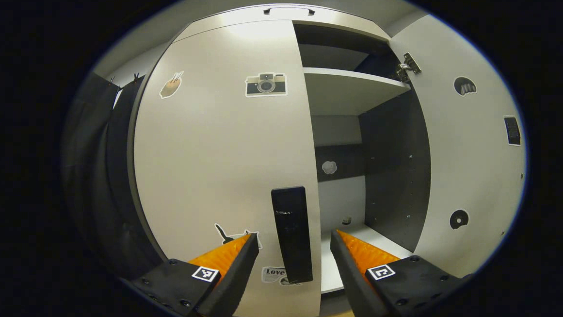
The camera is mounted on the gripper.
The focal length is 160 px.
Is pixel (x=220, y=193) more remote from the camera than pixel (x=249, y=257)?
Answer:
yes
Taking 92 millimetres as the threshold, is pixel (x=243, y=98) beyond it from the camera?
Answer:
yes
Let me know the depth of pixel (x=230, y=168). Roughly is fine. Reply in plain English.
Answer:
159 millimetres, roughly.
Give the 3D distance separating pixel (x=220, y=193) and pixel (x=264, y=177). Roughly is fine. Reply in plain English.
Answer:
Around 54 millimetres.
depth check: pixel (x=230, y=192) beyond pixel (x=370, y=106)?
Answer:
no
What distance separates pixel (x=264, y=177) from the camera? Roughly is fine. Reply in plain English.
Answer:
Pixel (x=264, y=177) sits about 160 millimetres away.
